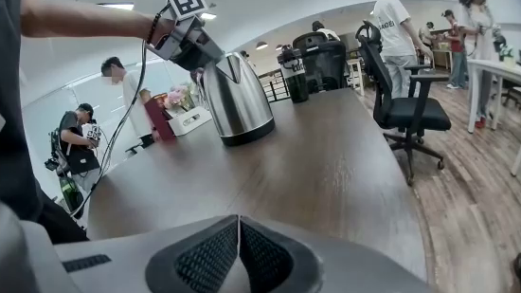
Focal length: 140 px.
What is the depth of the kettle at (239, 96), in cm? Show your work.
Real size ≈ 13.1 cm
Edge pixels: (210, 108), (263, 88)
Size in the image = √((263 − 210)² + (108 − 88)²) = 57 px
Distance = focal length × real size ÷ size in the image = 140 × 13.1 ÷ 57 = 32.2 cm
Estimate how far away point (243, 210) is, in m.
0.159
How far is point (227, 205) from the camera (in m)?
0.175
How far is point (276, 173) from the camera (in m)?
0.197
